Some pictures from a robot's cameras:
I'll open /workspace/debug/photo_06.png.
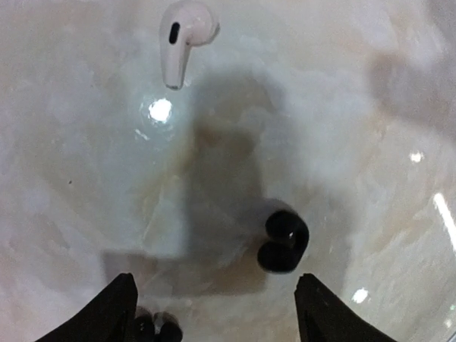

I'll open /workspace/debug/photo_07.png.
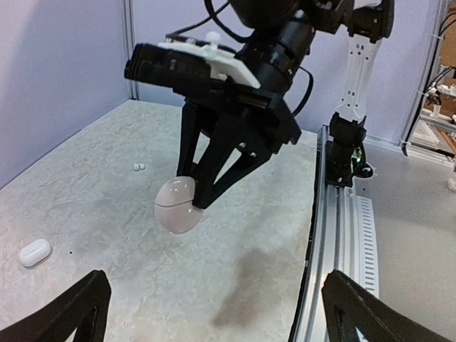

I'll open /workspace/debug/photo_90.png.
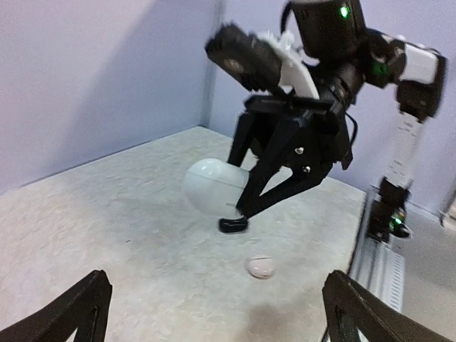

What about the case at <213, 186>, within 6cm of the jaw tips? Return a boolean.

false

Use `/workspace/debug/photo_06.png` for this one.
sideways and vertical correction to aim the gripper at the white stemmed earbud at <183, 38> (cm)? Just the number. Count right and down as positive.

[-1.1, -8.9]

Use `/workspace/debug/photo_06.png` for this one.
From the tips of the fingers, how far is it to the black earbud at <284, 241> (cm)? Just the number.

3.4

